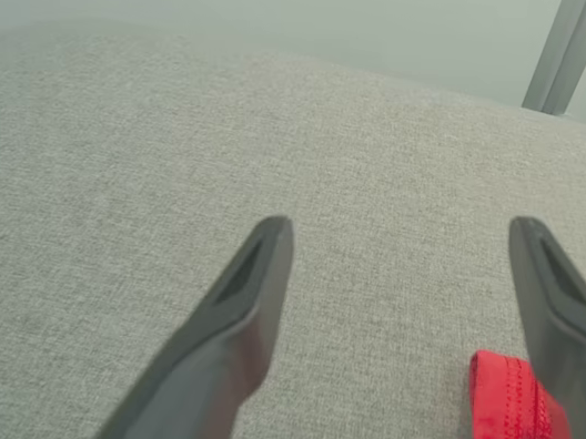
How far is point (39,171) from me, looking through this camera? Measure in inches. Roughly is fine.
12
What's the camera depth reading for point (472,9)? Measure in inches. Roughly is fine.
27
Which of point (220,332) and point (117,63) is the camera farther from?
point (117,63)
What's the camera depth reading for point (140,353)? Measure in inches. Roughly is fine.
9
